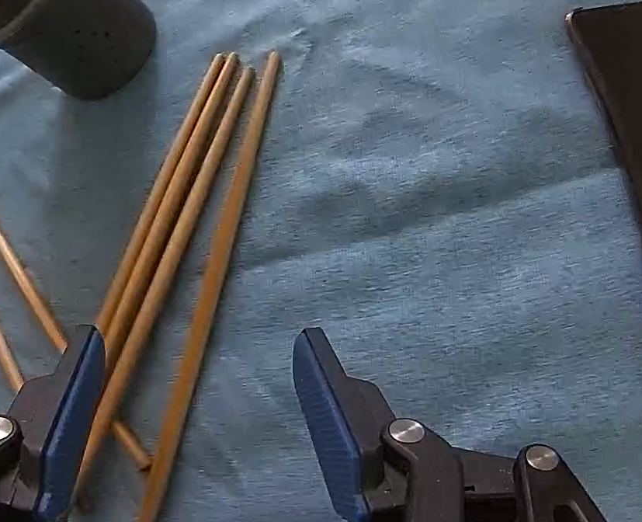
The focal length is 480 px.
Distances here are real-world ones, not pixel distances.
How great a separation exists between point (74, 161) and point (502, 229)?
22.6cm

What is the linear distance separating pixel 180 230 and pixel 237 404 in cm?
8.0

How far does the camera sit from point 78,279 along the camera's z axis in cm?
22.3

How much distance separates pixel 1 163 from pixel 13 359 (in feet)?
0.455

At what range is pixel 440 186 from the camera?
7.25 inches

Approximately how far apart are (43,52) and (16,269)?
0.124 m

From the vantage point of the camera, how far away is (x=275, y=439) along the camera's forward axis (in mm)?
178

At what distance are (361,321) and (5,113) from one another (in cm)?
28.8

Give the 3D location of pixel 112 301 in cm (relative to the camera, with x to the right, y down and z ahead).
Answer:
(-9.3, 2.0, 20.0)

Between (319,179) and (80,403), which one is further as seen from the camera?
(319,179)

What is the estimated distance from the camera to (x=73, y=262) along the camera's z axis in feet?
0.741

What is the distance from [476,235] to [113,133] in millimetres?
194

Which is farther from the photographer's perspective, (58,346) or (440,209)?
(58,346)

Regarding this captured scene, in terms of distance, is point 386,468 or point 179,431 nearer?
point 386,468

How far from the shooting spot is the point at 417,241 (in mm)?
183

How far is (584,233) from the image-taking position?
16.4 centimetres

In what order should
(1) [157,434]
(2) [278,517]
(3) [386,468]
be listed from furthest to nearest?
(1) [157,434] → (2) [278,517] → (3) [386,468]

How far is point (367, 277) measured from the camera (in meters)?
0.185

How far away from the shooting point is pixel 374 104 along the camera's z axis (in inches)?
7.85

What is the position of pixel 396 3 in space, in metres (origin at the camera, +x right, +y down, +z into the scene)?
(0.043, -0.122, 0.207)

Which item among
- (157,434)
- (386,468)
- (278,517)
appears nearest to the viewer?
(386,468)

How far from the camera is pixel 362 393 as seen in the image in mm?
97

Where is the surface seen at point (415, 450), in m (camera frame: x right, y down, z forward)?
(0.019, 0.034, 0.081)
